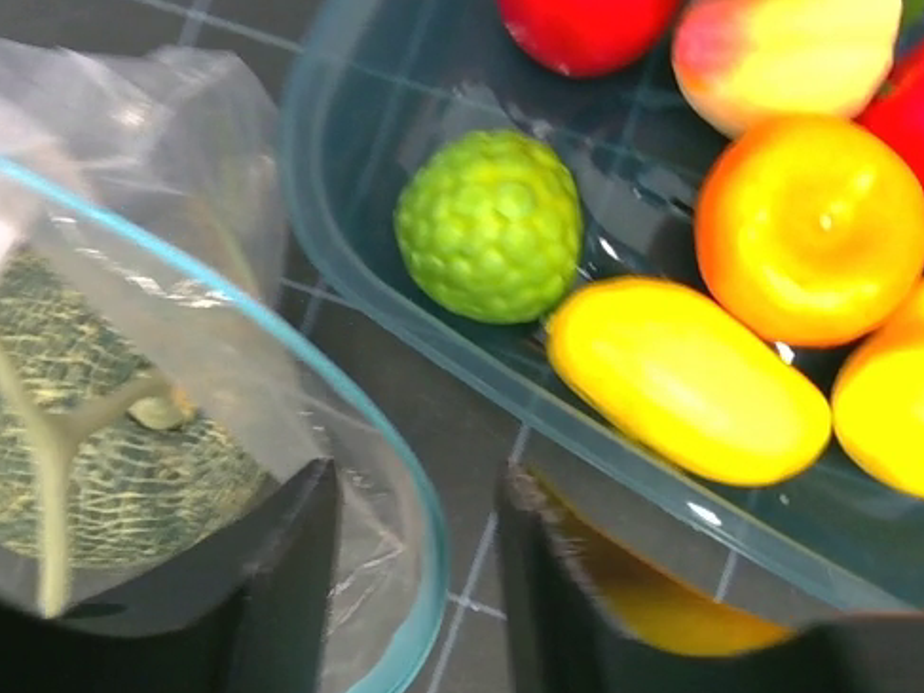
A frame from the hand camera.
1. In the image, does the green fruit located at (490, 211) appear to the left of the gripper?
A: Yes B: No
B
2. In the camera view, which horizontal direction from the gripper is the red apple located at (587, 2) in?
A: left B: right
B
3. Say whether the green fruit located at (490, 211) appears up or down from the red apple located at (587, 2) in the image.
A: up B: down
B
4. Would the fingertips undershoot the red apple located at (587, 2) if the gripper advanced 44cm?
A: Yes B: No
B
